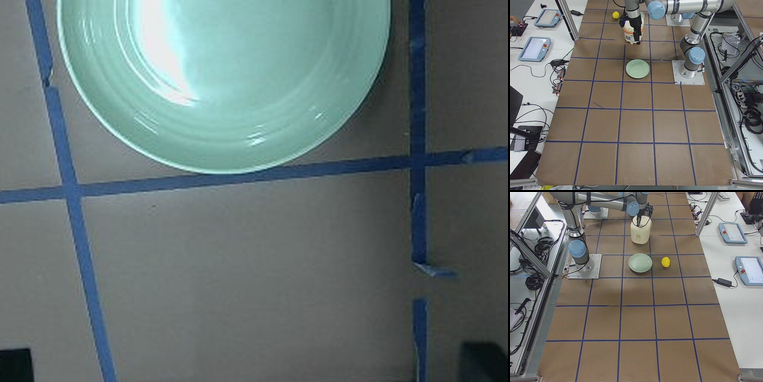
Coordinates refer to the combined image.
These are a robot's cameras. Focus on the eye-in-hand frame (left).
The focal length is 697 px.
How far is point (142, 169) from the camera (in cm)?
48.7
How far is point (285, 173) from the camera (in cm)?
48.2
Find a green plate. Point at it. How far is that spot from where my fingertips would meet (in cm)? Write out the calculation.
Where the fingertips would meet: pixel (240, 361), depth ≈ 16.0 cm
Green plate: pixel (224, 8), depth ≈ 43.8 cm
Ahead = object depth − fingertip depth = 43.8 − 16.0 = 27.8 cm
Right of the fingertips ≈ 1.0 cm
Down from the fingertips ≈ -12.1 cm
Straight-line distance = √(ahead² + right² + down²) = √(27.8² + 1.0² + (-12.1)²) = 30.3 cm
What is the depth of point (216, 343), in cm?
53.7
